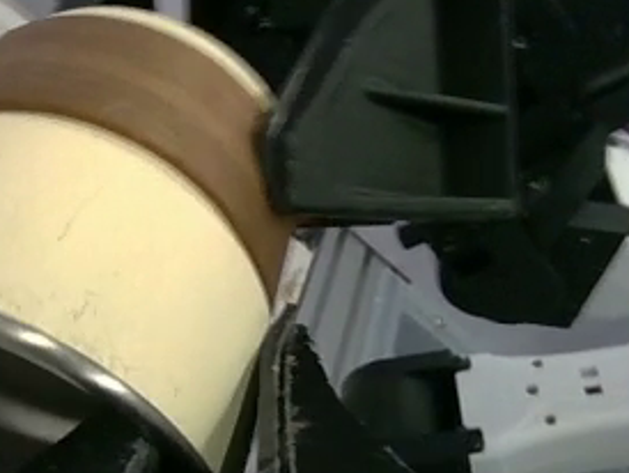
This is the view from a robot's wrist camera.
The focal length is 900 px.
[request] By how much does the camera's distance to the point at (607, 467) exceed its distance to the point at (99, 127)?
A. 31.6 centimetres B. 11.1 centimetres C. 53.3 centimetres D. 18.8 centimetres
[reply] A. 31.6 centimetres
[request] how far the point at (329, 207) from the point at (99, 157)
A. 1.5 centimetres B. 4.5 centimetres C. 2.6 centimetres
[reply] B. 4.5 centimetres
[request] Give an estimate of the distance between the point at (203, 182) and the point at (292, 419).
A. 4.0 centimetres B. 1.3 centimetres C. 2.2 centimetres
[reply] A. 4.0 centimetres
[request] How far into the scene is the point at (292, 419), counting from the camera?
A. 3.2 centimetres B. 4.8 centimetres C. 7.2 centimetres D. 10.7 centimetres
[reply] D. 10.7 centimetres
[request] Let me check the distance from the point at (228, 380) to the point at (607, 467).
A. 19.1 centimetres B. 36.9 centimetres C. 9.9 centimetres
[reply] B. 36.9 centimetres
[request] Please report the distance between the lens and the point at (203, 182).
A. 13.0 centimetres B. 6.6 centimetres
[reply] A. 13.0 centimetres
